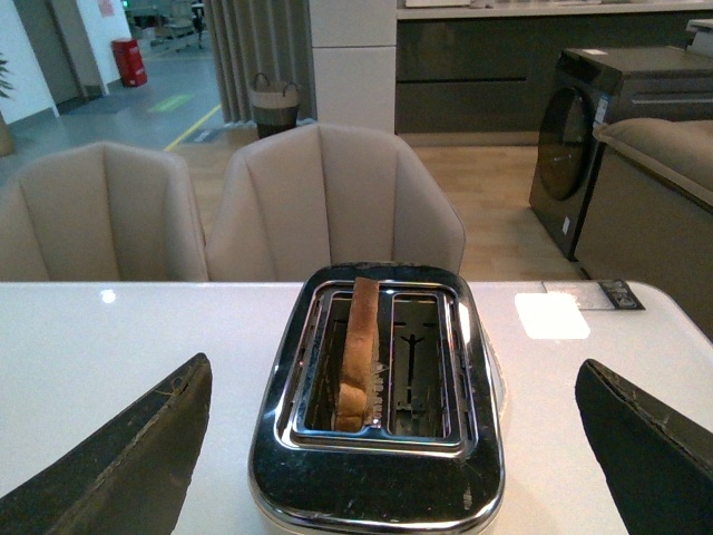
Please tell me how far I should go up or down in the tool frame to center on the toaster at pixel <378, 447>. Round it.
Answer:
0.15 meters down
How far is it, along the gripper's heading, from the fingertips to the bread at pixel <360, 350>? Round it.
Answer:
Roughly 0.15 meters
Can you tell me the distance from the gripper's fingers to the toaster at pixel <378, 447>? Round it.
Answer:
Roughly 0.18 meters
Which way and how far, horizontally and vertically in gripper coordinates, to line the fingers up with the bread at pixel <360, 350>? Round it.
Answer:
0.01 meters left, 0.12 meters down
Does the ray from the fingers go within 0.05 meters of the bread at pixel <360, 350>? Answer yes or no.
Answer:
No
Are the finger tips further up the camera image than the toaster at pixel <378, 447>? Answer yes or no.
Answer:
Yes
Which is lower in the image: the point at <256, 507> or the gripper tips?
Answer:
The point at <256, 507>
